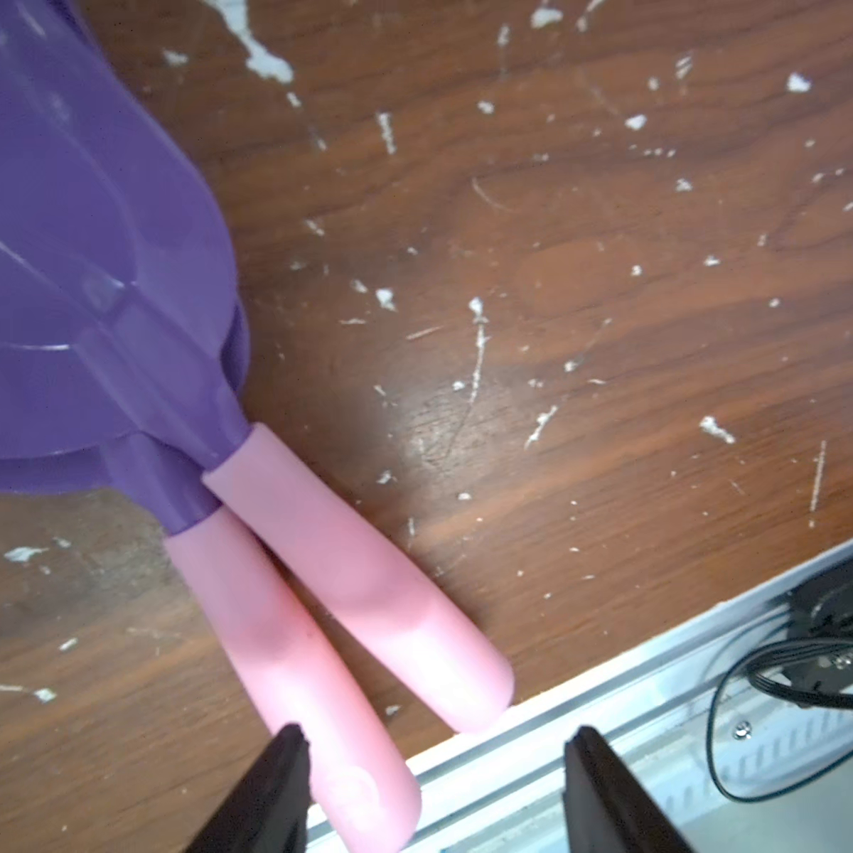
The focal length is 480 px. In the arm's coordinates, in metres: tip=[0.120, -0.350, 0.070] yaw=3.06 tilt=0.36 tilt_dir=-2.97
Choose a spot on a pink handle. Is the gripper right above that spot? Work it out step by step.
Pink handle: pixel (282, 650)
Where the gripper would land: (394, 624)
Offset right in the image ≈ -0.027 m
Offset up in the image ≈ -0.003 m
Image right, in the arm's axes = (cos(yaw), sin(yaw)) = (cos(3.06), sin(3.06)) = (-0.997, 0.082)
Image up, in the arm's axes = (-sin(yaw), cos(yaw)) = (-0.082, -0.997)
Move = offset right · image right + offset up · image up = -0.027 · (-0.997, 0.082) + (-0.003) · (-0.082, -0.997) = (0.027, 0.001) m
Target = tip + move = (0.120, -0.350) + (0.027, 0.001) = (0.147, -0.349) m
Length of the move = √(0.027² + 0.001²) = 0.027 m
Lined up (within 0.02 m)? 0.027 ≥ 0.02, so no
